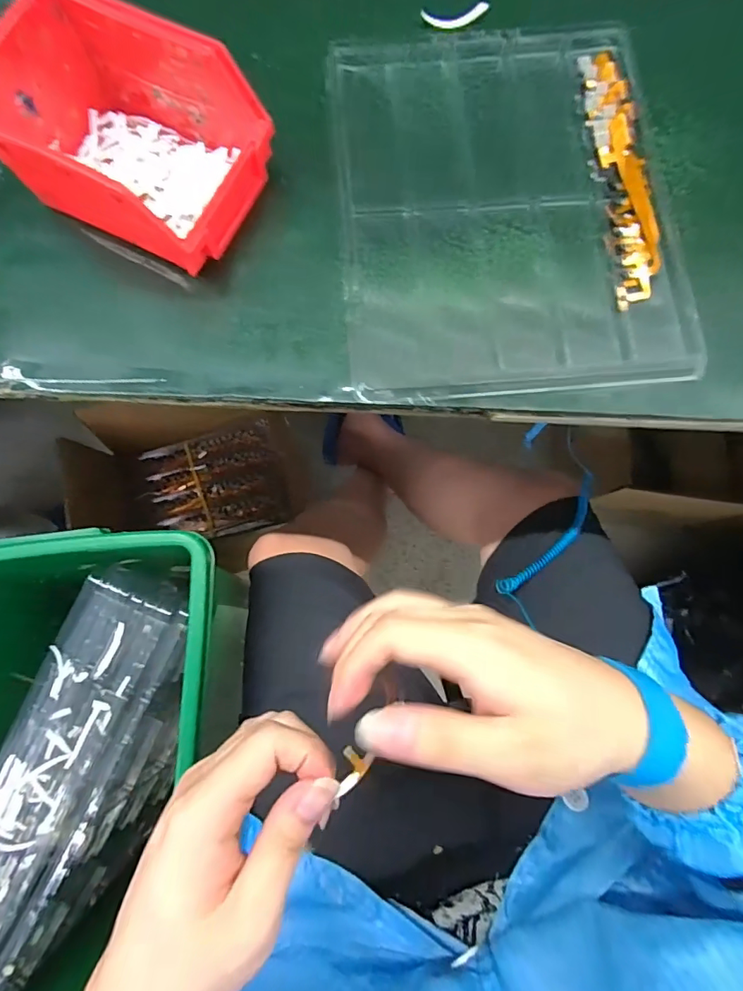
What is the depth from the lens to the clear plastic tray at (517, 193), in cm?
32.4
